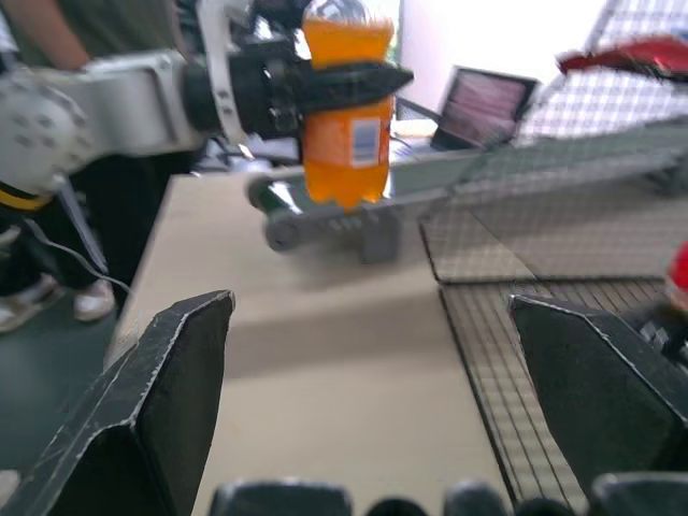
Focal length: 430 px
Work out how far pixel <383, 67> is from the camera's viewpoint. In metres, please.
0.251
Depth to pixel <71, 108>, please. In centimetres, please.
24.3
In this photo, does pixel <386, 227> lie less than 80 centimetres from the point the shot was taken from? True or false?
true
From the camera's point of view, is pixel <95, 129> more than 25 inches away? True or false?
false
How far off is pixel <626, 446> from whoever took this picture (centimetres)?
6.5
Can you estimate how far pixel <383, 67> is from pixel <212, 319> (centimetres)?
21.6
